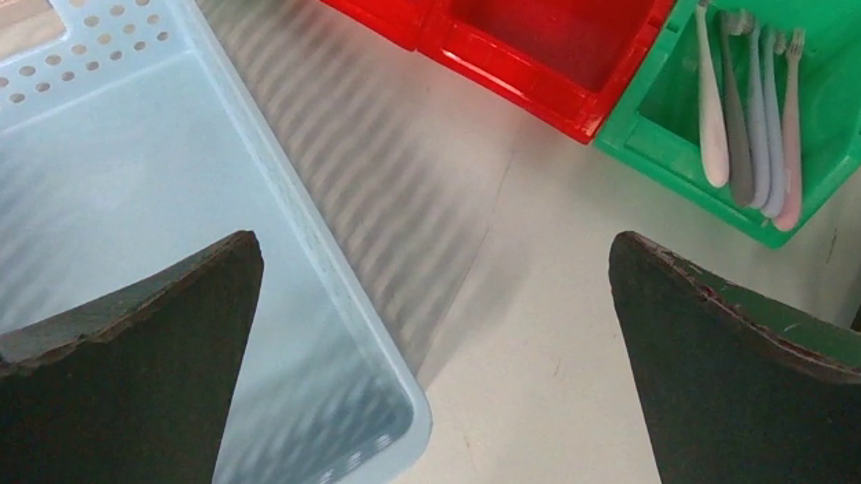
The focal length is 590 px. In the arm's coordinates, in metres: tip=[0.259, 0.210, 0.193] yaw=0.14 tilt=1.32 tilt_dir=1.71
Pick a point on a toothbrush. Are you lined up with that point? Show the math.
Toothbrush: pixel (711, 125)
Where the gripper would land if lowered vertically: (427, 353)
Gap right in the picture ≈ 0.158 m
Gap up in the picture ≈ 0.117 m
Picture right, in the arm's axes = (cos(yaw), sin(yaw)) = (cos(0.14), sin(0.14)) = (0.990, 0.140)
Picture up, in the arm's axes = (-sin(yaw), cos(yaw)) = (-0.140, 0.990)
Move = gap right × picture right + gap up × picture up = 0.158 × (0.990, 0.140) + 0.117 × (-0.140, 0.990) = (0.140, 0.138) m
Goal = tip + move = (0.259, 0.210) + (0.140, 0.138) = (0.399, 0.348) m
Length of the move = √(0.140² + 0.138²) = 0.197 m
Lined up (within 0.02 m)? 0.197 ≥ 0.02, so no
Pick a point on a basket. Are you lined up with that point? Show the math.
Basket: pixel (55, 172)
Where the gripper would land if lowered vertically: (427, 353)
Gap right in the picture ≈ -0.219 m
Gap up in the picture ≈ 0.099 m
Picture right, in the arm's axes = (cos(yaw), sin(yaw)) = (cos(0.14), sin(0.14)) = (0.990, 0.140)
Picture up, in the arm's axes = (-sin(yaw), cos(yaw)) = (-0.140, 0.990)
Move = gap right × picture right + gap up × picture up = -0.219 × (0.990, 0.140) + 0.099 × (-0.140, 0.990) = (-0.231, 0.067) m
Goal = tip + move = (0.259, 0.210) + (-0.231, 0.067) = (0.028, 0.277) m
Length of the move = √((-0.231)² + 0.067²) = 0.241 m
Lined up (within 0.02 m)? 0.241 ≥ 0.02, so no
